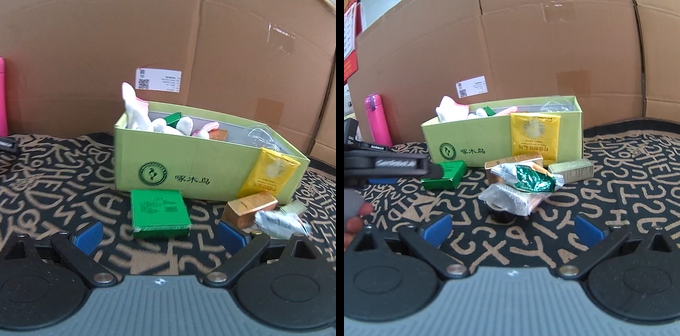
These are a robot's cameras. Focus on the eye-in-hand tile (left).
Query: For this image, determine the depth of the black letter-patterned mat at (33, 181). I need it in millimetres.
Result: About 232 millimetres.
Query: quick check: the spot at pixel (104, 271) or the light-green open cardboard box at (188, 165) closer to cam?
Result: The spot at pixel (104, 271).
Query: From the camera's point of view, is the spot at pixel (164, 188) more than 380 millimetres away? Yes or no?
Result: No.
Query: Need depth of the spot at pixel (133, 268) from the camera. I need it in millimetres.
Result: About 158 millimetres.
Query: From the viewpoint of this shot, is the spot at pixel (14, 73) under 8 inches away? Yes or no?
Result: No.
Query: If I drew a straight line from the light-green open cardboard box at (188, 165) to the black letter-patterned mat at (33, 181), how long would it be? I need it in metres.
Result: About 0.222 metres.
